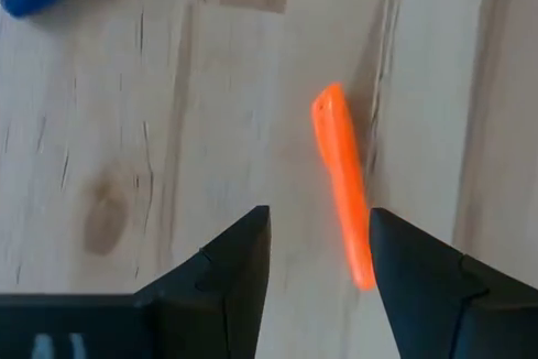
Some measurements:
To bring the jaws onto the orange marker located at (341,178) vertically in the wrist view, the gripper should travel 0.3 cm up.
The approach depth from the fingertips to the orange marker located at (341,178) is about 3.0 cm.
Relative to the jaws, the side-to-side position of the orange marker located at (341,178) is 0.8 cm right.
